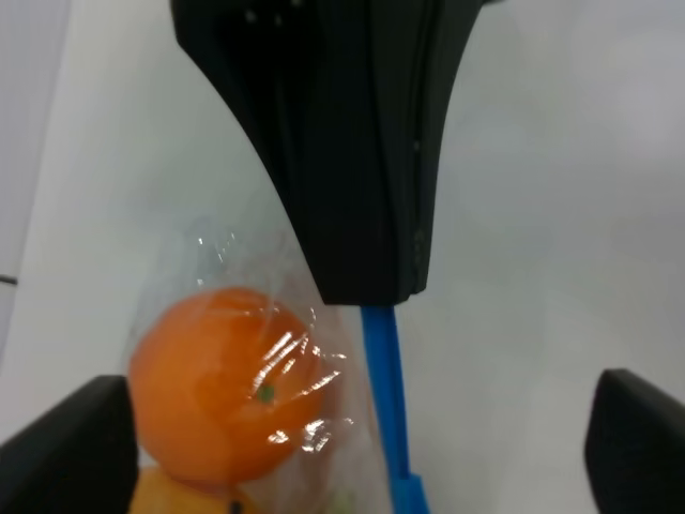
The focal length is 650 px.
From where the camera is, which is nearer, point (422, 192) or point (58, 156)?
point (422, 192)

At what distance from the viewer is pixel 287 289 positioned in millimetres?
320

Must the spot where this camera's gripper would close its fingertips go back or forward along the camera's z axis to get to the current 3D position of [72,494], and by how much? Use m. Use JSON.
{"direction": "back", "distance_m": 0.026}

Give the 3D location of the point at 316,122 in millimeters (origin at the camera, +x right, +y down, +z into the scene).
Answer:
(-6, -26, 123)

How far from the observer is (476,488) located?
0.797ft

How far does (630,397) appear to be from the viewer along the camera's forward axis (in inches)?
4.24

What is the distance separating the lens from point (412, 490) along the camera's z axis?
0.484 ft

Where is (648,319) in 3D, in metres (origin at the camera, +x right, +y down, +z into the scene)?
(0.103, 0.020, 0.226)

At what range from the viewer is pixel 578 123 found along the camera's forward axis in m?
0.258

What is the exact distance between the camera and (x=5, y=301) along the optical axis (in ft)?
1.534

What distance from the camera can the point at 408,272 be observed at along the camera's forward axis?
0.138 meters

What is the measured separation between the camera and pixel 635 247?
23.4 centimetres

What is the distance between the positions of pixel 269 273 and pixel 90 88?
0.815ft

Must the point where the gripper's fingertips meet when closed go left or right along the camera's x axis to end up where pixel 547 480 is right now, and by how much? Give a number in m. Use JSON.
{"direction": "right", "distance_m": 0.067}

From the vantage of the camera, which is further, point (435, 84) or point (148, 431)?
point (148, 431)

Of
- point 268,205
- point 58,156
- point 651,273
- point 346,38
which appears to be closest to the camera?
point 346,38

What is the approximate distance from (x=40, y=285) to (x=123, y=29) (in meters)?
0.191

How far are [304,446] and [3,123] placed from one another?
37.3cm

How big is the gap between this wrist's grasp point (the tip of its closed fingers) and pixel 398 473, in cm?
3.1

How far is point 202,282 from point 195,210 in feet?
0.153

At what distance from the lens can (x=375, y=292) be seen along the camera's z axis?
140 millimetres

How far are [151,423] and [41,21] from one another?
1.330 ft

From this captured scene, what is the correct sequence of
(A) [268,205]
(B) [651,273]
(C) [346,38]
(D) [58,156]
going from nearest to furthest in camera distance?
(C) [346,38] < (B) [651,273] < (A) [268,205] < (D) [58,156]

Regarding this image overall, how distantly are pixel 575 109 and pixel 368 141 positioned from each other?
16.8 cm

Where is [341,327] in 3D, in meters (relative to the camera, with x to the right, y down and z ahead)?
(-0.003, 0.030, 0.291)

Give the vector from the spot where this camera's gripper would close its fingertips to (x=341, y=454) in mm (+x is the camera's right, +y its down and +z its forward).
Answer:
(-6, 48, 139)

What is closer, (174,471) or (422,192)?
(422,192)
